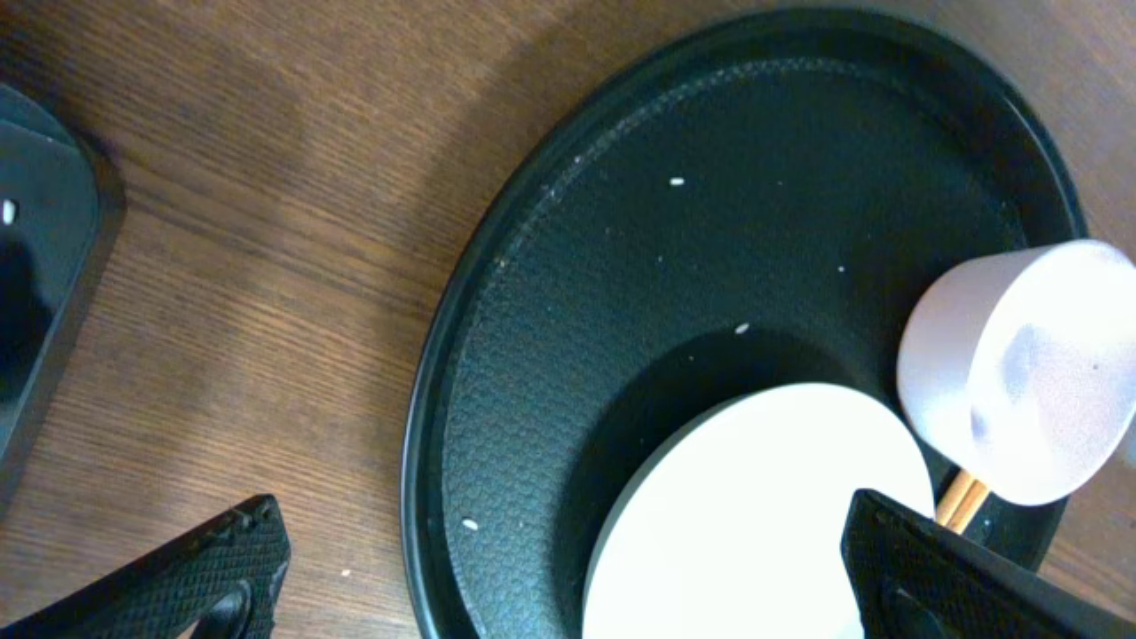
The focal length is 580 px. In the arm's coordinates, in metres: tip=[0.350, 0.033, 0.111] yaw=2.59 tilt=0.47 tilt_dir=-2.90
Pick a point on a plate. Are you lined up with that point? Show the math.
Plate: pixel (764, 513)
Spot straight below the gripper: (455, 371)
Offset right in the picture ≈ 0.141 m
Offset up in the picture ≈ -0.076 m
Picture right, in the arm's axes = (cos(yaw), sin(yaw)) = (cos(2.59), sin(2.59)) = (-0.852, 0.524)
Picture up, in the arm's axes = (-sin(yaw), cos(yaw)) = (-0.524, -0.852)
Move = offset right × picture right + offset up × picture up = 0.141 × (-0.852, 0.524) + (-0.076) × (-0.524, -0.852) = (-0.080, 0.139) m
New position = tip + move = (0.350, 0.033) + (-0.080, 0.139) = (0.270, 0.172) m
Length of the move = √((-0.080)² + 0.139²) = 0.160 m
Lined up (within 0.02 m)? 0.160 ≥ 0.02, so no
